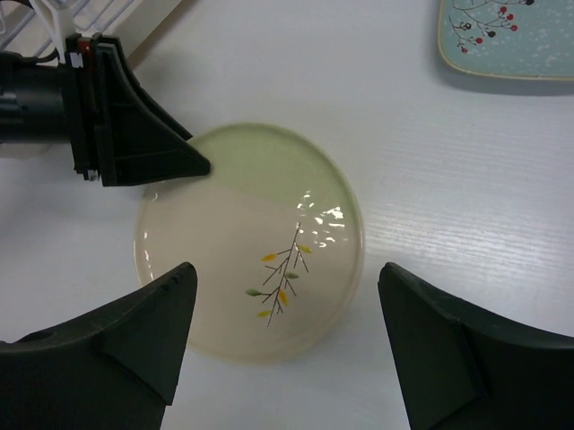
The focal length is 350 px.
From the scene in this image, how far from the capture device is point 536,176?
0.26 meters

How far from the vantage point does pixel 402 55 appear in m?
0.30

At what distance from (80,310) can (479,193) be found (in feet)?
1.28

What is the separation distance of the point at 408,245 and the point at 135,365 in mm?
233

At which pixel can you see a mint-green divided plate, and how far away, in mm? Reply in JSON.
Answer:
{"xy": [507, 40], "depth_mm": 269}

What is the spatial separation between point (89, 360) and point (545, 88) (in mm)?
332

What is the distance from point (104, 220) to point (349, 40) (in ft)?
0.98

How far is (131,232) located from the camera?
1.158ft

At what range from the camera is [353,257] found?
0.29 metres

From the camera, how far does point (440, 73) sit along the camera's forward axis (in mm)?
289

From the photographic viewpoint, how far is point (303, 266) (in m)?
0.30

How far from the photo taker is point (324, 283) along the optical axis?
0.969 feet

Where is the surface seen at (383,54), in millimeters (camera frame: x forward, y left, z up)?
(304, -80, 142)

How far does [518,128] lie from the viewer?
0.27 metres

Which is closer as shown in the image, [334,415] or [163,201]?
[334,415]

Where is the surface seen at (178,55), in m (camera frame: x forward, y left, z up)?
(0.362, 0.117, 0.168)

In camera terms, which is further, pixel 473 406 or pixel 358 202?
pixel 358 202

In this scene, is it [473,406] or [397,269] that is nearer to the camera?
[473,406]
